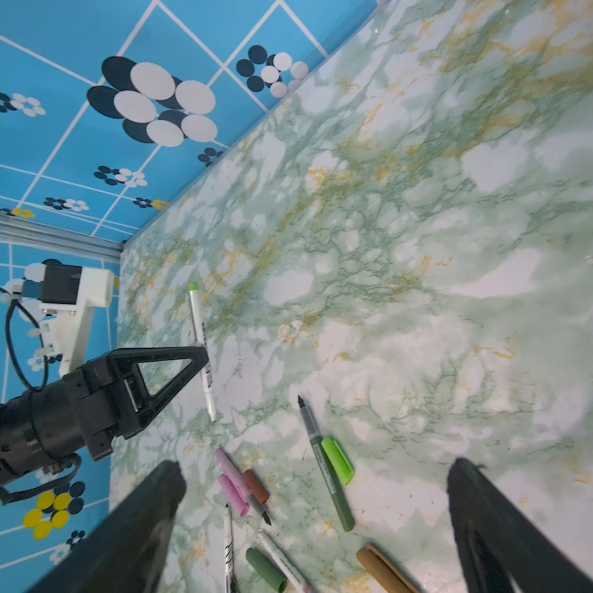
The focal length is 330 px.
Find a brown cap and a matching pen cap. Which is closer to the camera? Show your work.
Brown cap: pixel (251, 478), depth ~ 38.4 cm
Matching pen cap: pixel (330, 445), depth ~ 31.8 cm
Comparison: 31.8 < 38.4
Answer: matching pen cap
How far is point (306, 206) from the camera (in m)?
0.396
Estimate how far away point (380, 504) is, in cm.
28.5
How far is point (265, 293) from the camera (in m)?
0.425
